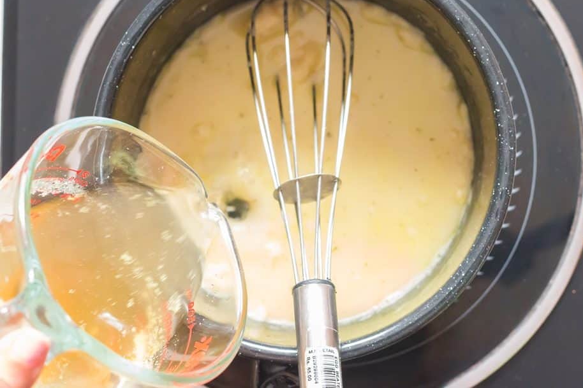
Query: Could a parallel gripper set to 3 inches close around the creamy yellow sauce? Answer yes or no.
Result: No
Query: Work out how far the creamy yellow sauce is from the camera's viewpoint.
Result: Approximately 18.7 inches
